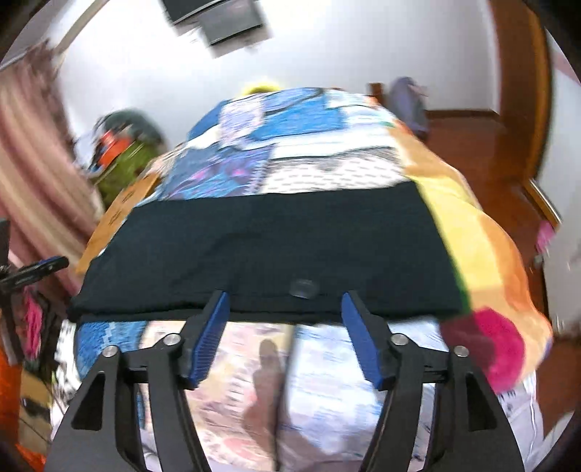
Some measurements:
Which one is more in the foreground, the point at x=390, y=333 or the point at x=234, y=96?
A) the point at x=234, y=96
B) the point at x=390, y=333
B)

Is the point at x=162, y=406 farther from the camera than the point at x=328, y=113?
A) No
B) Yes
A)

Looking from the camera, how much further away is the point at x=239, y=86 than the point at x=300, y=300?
A) 11.0 cm
B) 51.7 cm
C) 112.1 cm
D) 23.8 cm
C)

Report the depth value at the point at x=366, y=275.
A) 5.4 cm
B) 10.1 cm
C) 18.8 cm
D) 2.9 cm
C)

What distance is there between the point at x=328, y=113 and the point at x=366, y=275?
A) 250.9 cm
B) 47.5 cm
C) 82.7 cm
D) 144.0 cm
B)

What is the true 3D distance from the point at x=239, y=86 to the point at x=234, y=96?
A) 18.0 cm
B) 8.8 cm
B)

